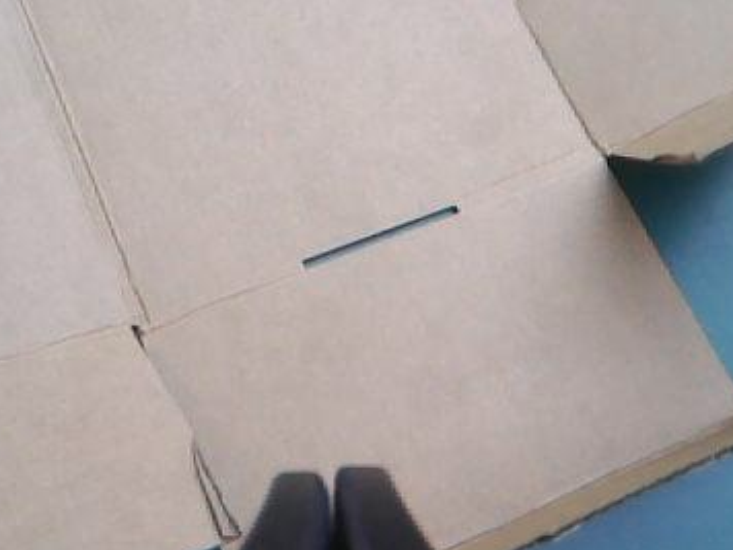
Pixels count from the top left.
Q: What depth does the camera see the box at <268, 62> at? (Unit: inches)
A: roughly 13.8 in
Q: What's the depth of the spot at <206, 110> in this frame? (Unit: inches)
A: roughly 13.5 in
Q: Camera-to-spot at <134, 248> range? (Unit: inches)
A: roughly 12.8 in
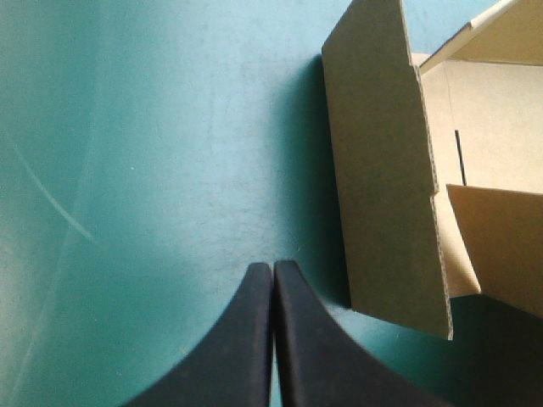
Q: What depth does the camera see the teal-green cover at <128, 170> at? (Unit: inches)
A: roughly 9.4 in
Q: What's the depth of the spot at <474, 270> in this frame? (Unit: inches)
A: roughly 11.5 in
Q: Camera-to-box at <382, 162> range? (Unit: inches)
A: roughly 8.6 in
